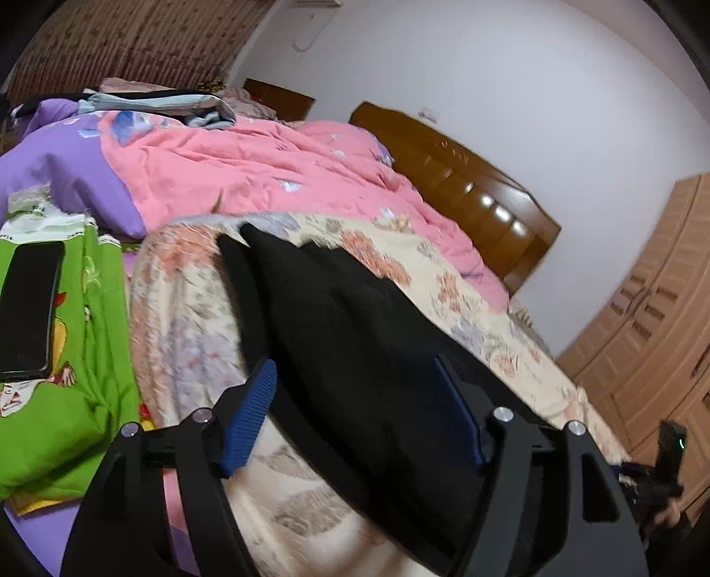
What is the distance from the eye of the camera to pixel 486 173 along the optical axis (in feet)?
5.008

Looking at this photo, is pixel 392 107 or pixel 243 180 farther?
pixel 392 107

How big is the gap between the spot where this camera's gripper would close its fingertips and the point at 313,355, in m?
0.024

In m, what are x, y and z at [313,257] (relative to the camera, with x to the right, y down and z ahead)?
(-0.034, -0.030, 0.228)

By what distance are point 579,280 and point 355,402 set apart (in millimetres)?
1955

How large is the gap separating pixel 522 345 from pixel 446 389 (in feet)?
1.538

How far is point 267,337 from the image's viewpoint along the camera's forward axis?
150 mm

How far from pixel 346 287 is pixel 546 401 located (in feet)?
1.254

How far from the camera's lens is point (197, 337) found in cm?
13.4

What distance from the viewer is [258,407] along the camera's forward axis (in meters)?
0.090

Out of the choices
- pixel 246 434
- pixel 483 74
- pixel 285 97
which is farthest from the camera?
pixel 285 97

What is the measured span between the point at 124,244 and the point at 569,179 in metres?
2.127

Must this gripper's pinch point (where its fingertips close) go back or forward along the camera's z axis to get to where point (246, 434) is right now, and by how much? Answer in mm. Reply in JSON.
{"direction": "back", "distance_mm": 54}

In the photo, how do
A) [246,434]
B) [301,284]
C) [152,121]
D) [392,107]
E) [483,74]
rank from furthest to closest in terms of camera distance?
1. [392,107]
2. [483,74]
3. [152,121]
4. [301,284]
5. [246,434]

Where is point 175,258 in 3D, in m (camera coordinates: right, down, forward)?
(-0.121, -0.023, 0.156)

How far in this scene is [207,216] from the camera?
0.204 metres

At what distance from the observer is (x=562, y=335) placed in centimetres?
149.8

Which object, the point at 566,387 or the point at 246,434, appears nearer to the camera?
the point at 246,434

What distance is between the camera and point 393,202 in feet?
3.427

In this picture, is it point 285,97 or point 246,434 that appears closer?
point 246,434

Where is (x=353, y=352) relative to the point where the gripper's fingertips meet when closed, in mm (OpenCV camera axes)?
(0, -1, 26)

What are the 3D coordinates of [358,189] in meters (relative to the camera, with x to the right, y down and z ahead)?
(0.014, -0.335, 0.838)

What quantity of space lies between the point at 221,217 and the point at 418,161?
1784mm

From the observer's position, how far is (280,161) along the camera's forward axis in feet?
2.196

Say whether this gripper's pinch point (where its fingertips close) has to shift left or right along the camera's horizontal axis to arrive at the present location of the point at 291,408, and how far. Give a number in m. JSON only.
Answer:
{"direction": "left", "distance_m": 0.033}

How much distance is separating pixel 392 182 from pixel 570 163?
1.295 meters

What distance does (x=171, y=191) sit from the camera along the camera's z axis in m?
0.314
